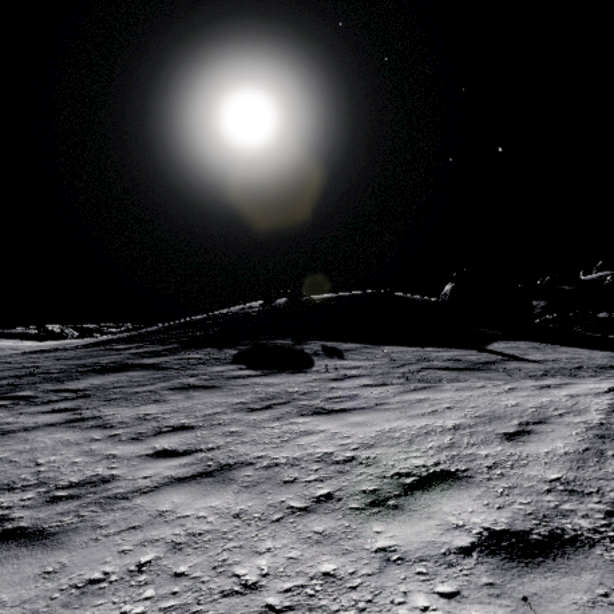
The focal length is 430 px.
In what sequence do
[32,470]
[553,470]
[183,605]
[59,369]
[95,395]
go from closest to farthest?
1. [183,605]
2. [553,470]
3. [32,470]
4. [95,395]
5. [59,369]

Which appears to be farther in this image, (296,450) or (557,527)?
(296,450)

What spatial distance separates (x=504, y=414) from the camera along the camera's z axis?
481cm

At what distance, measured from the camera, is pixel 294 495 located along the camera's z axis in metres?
3.37

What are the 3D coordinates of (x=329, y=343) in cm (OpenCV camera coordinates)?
(79, 130, 1409)

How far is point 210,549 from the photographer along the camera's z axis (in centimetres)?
272

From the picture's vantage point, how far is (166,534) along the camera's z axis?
3034 mm

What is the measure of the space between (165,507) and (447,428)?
294cm

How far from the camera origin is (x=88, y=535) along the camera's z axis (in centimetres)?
321

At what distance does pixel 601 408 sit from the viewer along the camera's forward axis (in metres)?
4.48

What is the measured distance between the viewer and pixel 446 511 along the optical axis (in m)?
2.73

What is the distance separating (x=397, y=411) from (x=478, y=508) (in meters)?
3.05

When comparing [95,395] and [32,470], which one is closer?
[32,470]

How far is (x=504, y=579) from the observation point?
1.99m

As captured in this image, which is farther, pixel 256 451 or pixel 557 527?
pixel 256 451

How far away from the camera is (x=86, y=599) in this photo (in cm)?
237

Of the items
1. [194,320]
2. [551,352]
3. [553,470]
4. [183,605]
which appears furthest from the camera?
[194,320]

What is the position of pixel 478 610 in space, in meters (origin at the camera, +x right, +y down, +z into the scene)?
(0.78, 1.39, 1.81)

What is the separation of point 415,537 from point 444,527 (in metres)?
0.21

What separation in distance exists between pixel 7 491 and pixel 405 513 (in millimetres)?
4093

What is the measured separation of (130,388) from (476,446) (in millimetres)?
7998

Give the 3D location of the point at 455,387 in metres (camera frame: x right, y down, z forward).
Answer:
(2.47, 1.38, 6.87)

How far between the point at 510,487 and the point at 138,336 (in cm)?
1931
